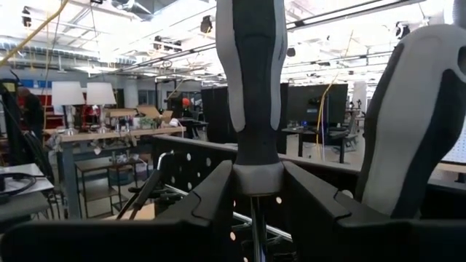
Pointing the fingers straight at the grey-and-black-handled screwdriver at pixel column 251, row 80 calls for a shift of 0.4 centimetres left and 4.2 centimetres up.
